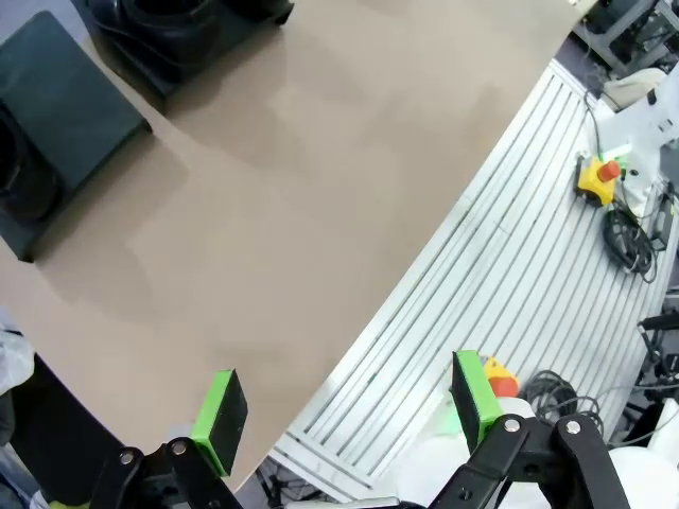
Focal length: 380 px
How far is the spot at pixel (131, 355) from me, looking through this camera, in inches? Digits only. 14.9
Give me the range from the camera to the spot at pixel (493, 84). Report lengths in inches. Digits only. 21.4
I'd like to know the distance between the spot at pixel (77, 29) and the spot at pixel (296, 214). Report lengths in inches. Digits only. 19.2
